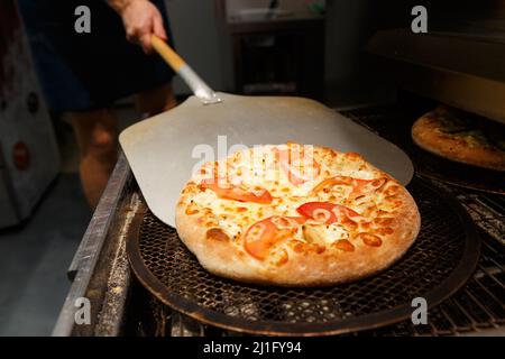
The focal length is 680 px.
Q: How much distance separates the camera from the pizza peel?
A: 95.5cm
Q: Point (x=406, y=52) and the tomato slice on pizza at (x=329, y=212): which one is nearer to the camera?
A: The tomato slice on pizza at (x=329, y=212)
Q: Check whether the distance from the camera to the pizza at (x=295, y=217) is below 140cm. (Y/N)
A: Y
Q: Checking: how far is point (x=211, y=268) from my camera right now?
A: 69.9cm
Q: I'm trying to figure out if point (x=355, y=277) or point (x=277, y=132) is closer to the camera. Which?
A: Point (x=355, y=277)
